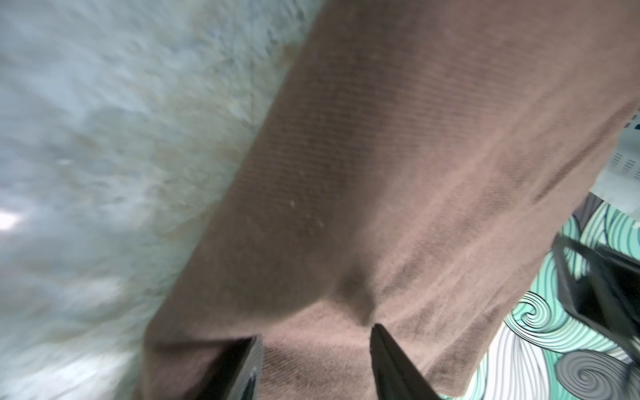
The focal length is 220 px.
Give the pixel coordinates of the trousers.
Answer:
(398,156)

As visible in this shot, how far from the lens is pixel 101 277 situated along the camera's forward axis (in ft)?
0.198

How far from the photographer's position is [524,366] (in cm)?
57.8

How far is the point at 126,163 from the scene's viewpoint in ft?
0.169

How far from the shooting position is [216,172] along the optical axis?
2.51 inches

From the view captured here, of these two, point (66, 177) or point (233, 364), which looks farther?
point (233, 364)

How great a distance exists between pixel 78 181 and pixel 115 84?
0.071 feet

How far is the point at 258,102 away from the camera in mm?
61

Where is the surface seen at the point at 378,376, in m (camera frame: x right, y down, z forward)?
(0.024, 0.059, 0.084)

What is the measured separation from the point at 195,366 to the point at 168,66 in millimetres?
82

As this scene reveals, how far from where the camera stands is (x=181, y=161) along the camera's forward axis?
5.8cm

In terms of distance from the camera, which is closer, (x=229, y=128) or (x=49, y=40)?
(x=49, y=40)

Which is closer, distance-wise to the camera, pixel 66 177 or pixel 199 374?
pixel 66 177

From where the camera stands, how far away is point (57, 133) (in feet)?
0.144

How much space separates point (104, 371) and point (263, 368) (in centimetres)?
5.5

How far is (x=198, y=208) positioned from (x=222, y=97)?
30 mm

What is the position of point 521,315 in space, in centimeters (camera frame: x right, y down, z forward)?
(49.0, 24.3, 53.2)

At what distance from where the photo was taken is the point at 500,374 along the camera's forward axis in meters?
0.585
